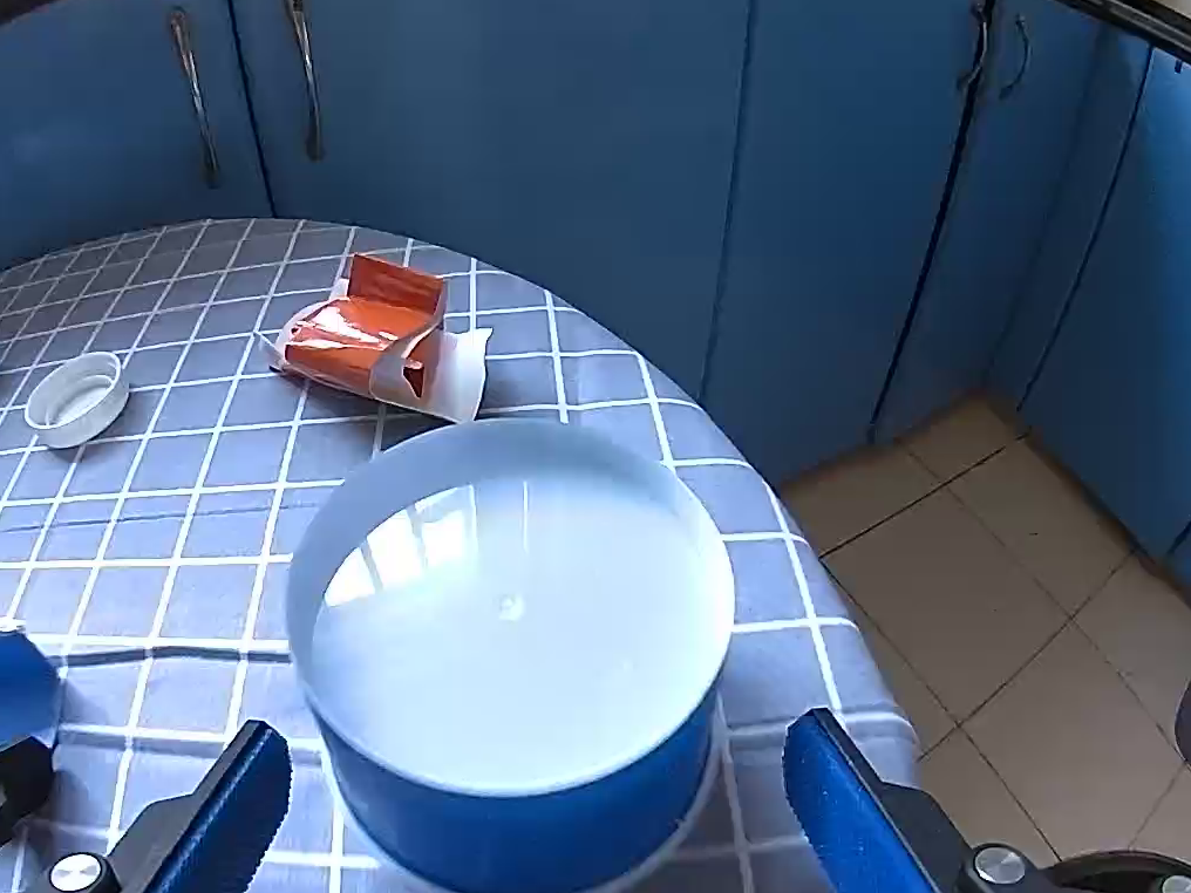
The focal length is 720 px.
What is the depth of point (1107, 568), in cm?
87.5
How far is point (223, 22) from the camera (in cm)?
28.8
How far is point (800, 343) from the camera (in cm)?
74.3
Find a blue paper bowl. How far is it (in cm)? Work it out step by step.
Location: (514, 597)
Edge pixels: (288, 622), (715, 694)
Size in pixels = sqrt((715 - 288)**2 + (694 - 622)**2) = 433 px
Real size ~ 6.3 cm
Depth = focal length * real size / size in pixels = 720 * 6.3 / 433 = 10.5 cm
